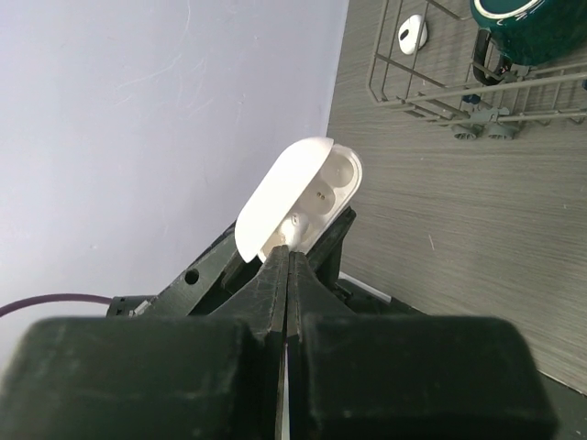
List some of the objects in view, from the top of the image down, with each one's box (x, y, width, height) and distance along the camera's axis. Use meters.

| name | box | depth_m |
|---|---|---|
| metal wire dish rack | [367, 0, 220, 140] | 0.463 |
| dark green mug | [471, 0, 116, 85] | 0.318 |
| white earbud | [398, 15, 30, 40] | 0.542 |
| white earbud | [278, 213, 32, 38] | 0.160 |

